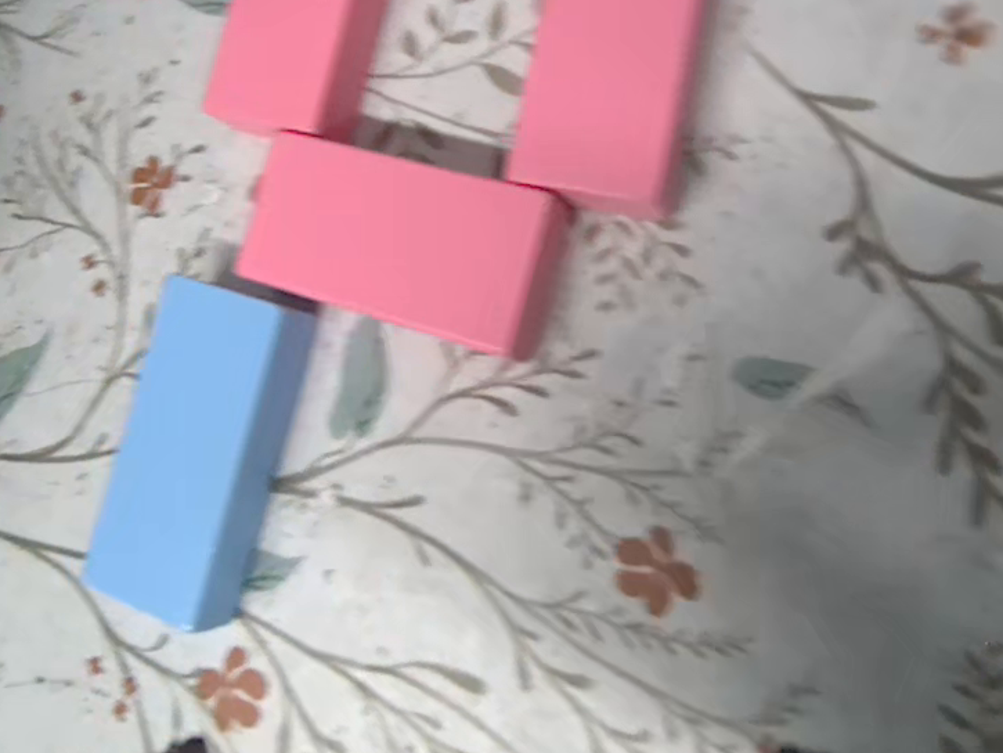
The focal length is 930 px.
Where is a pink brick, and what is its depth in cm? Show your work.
Position in the image: (432, 248)
Edges: (383, 318), (427, 167)
Size in pixels = √((427 − 383)² + (318 − 167)²) = 157 px
Physical size ≈ 2.8 cm
Distance from the camera = focal length × physical size ÷ size in pixels = 930 × 2.8 ÷ 157 = 16.6 cm
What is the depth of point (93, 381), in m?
0.210
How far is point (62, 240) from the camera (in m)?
0.219
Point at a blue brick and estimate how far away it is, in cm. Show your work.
Position in the image: (228, 346)
Edges: (123, 435), (272, 477)
Size in pixels = √((272 − 123)² + (477 − 435)²) = 155 px
Physical size ≈ 3.1 cm
Distance from the camera = focal length × physical size ÷ size in pixels = 930 × 3.1 ÷ 155 = 18.6 cm
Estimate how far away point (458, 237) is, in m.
0.170
